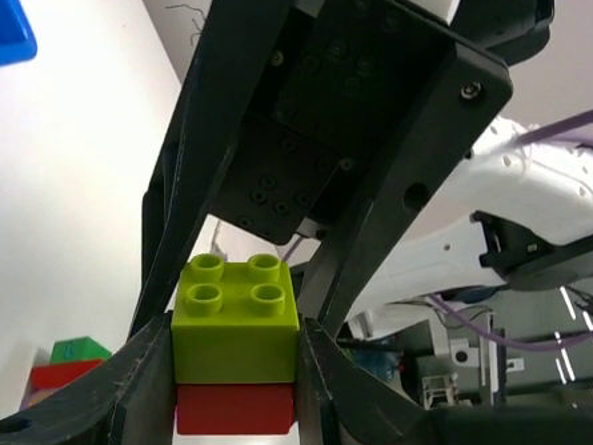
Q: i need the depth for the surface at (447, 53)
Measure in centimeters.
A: 16.5 centimeters.
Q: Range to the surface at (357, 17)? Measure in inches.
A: 6.5 inches.
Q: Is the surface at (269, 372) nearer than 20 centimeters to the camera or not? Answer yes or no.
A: Yes.
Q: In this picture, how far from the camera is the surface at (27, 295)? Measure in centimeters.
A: 38.2 centimeters.
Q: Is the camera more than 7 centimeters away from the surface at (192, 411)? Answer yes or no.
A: Yes.
